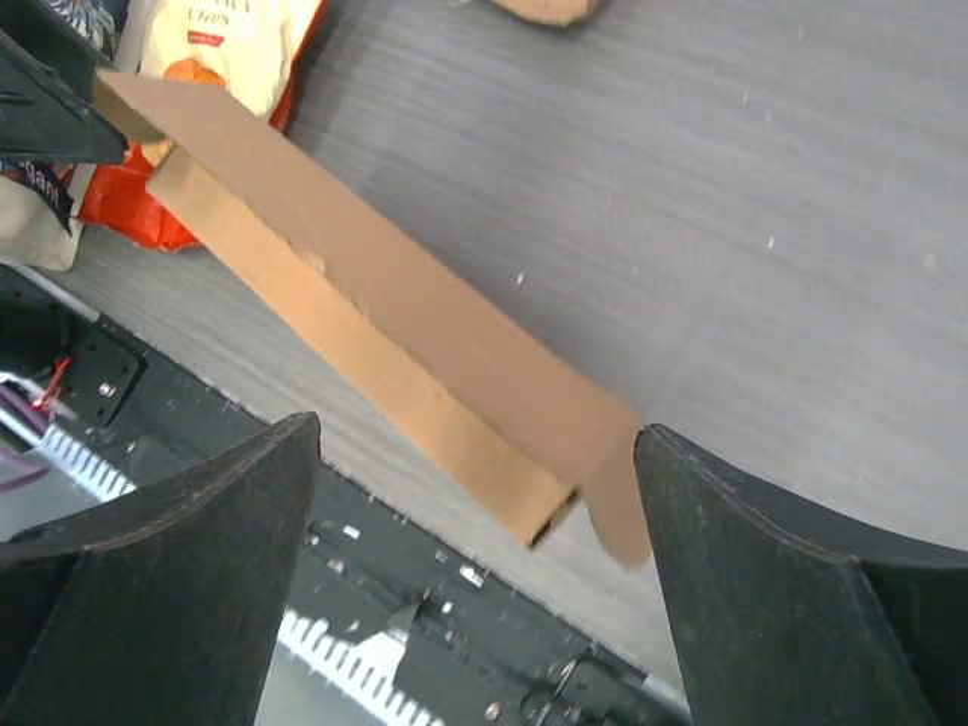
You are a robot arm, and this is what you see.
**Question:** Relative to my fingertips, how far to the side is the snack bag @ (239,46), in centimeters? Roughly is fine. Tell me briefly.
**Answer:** 19 centimetres left to line up with the snack bag @ (239,46).

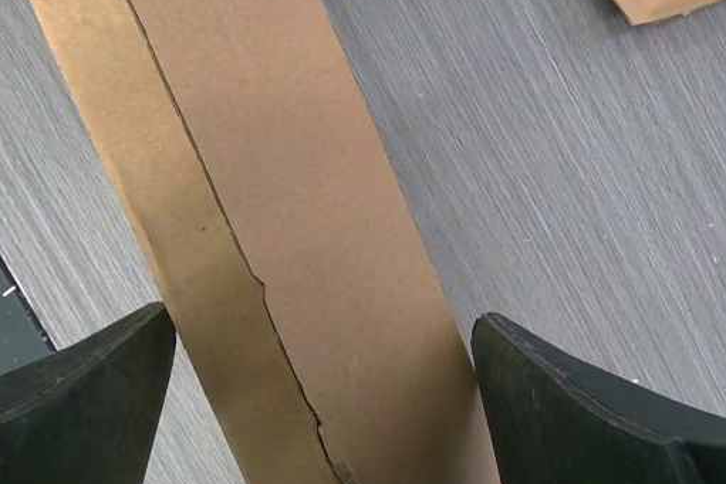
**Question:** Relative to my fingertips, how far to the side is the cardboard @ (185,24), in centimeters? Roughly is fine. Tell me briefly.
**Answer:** 3 centimetres left to line up with the cardboard @ (185,24).

